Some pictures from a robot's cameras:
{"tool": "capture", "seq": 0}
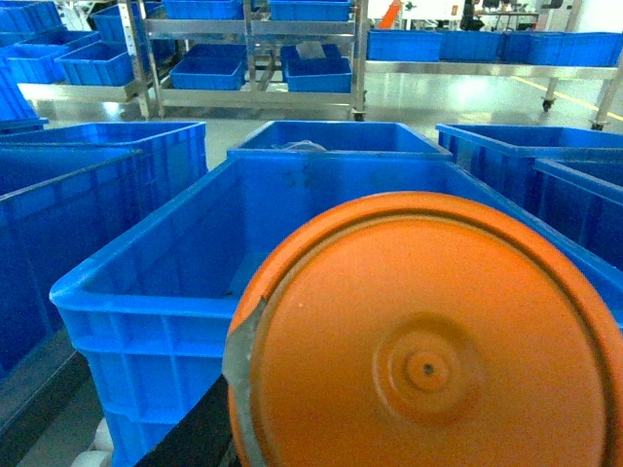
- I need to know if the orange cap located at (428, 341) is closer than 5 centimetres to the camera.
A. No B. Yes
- A
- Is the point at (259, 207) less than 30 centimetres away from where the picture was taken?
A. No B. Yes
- A
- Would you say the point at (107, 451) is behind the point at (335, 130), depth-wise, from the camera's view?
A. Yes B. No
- B
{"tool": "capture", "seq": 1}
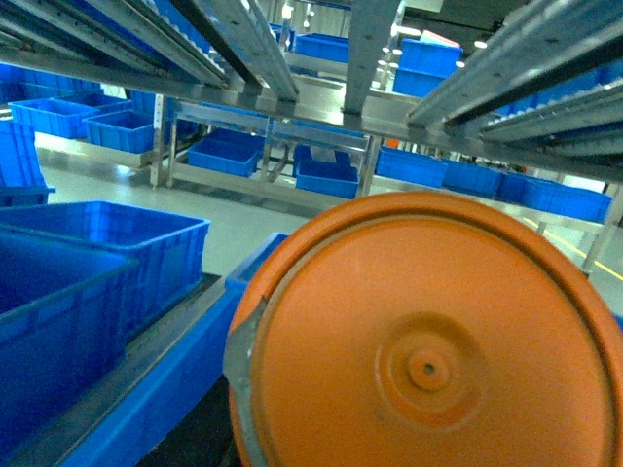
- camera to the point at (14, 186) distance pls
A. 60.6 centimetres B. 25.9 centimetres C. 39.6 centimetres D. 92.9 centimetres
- D
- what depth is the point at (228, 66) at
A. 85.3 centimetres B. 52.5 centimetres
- A
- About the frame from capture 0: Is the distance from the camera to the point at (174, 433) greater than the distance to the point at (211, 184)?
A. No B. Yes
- A
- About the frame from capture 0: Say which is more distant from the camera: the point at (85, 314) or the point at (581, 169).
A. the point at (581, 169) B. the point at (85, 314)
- A
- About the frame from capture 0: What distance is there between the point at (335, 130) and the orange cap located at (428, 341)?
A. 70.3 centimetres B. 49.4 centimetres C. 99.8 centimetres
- C
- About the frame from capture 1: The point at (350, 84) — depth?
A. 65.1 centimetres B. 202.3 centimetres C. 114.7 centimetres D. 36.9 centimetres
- A
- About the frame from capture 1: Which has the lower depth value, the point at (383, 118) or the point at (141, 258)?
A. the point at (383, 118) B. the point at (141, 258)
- B
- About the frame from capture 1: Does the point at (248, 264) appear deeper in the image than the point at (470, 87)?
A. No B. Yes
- B
